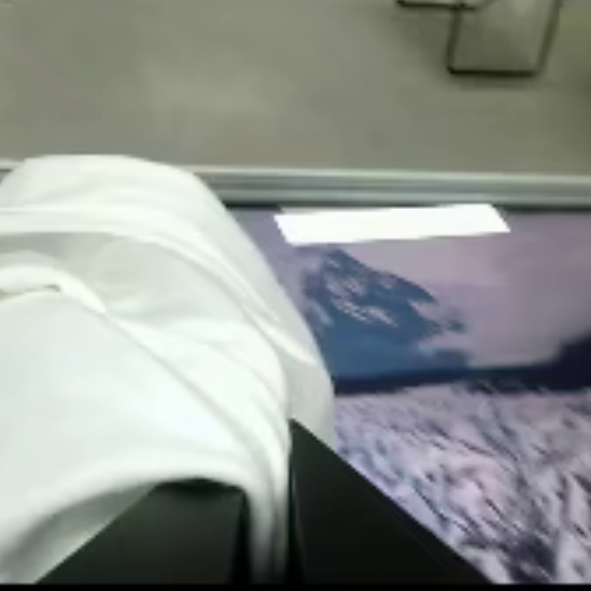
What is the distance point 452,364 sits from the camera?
0.890 metres

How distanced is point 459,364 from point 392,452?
14.6 centimetres

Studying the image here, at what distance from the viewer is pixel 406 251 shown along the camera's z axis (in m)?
0.988

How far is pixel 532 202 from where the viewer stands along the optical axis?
43.67 inches

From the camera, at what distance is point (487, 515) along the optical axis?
778 mm

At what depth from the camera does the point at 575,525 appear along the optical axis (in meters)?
0.797

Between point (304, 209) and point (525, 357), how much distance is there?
29.6cm

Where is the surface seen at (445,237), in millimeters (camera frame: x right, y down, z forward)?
(178, -69, 1019)

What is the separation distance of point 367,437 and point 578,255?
43.3 cm

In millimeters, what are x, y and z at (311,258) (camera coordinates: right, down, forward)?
(17, -41, 938)

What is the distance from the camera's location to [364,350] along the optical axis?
0.870m

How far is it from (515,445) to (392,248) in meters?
0.268

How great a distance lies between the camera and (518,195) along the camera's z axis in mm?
1103

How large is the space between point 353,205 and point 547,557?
1.473 ft

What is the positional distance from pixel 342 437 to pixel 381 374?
92mm

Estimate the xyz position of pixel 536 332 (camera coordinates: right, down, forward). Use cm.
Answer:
(26.8, 4.1, 95.5)

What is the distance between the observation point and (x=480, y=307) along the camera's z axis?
956 mm

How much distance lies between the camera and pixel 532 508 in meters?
0.798
